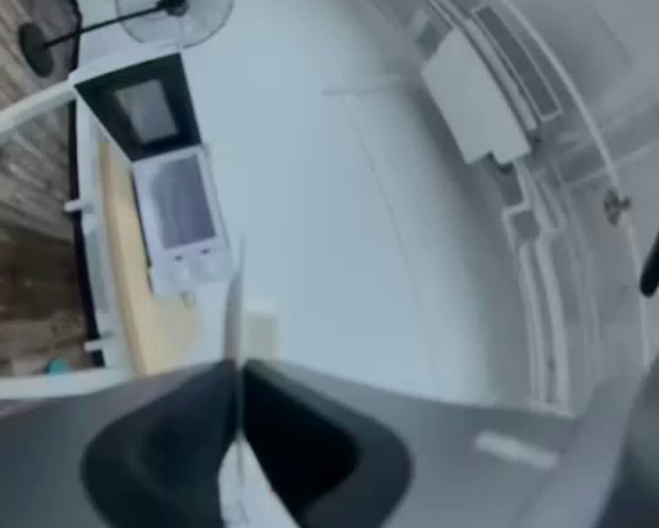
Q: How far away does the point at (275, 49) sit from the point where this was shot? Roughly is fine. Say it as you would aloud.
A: six feet
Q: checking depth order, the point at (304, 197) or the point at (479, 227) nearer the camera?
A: the point at (304, 197)
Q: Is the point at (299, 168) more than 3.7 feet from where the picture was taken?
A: yep
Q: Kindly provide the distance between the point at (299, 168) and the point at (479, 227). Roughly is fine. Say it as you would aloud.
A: five feet
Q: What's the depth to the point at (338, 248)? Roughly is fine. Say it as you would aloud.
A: six feet
